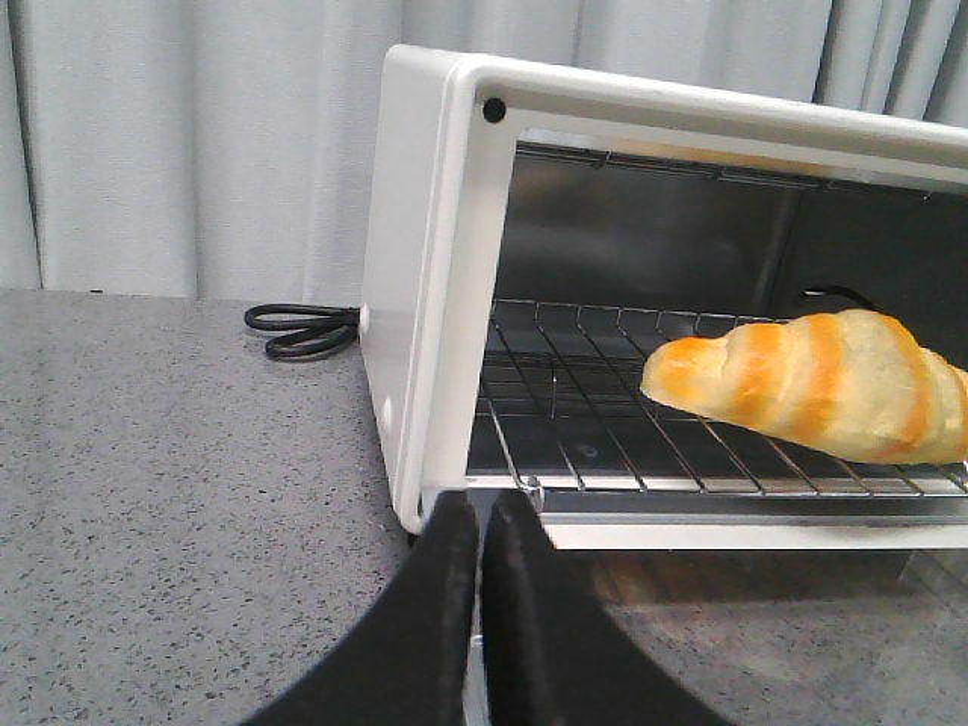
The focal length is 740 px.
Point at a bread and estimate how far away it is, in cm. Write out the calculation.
Position in the image: (841, 384)
Edge pixels: (804, 445), (806, 317)
Size in the image = sqrt((806 - 804)^2 + (445 - 317)^2) = 128 px
Real size ≈ 5.3 cm
Distance from the camera = focal length * real size / size in the image = 740 * 5.3 / 128 = 30.6 cm
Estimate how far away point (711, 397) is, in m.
0.292
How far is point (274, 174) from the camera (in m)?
0.576
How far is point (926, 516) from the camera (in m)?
0.330
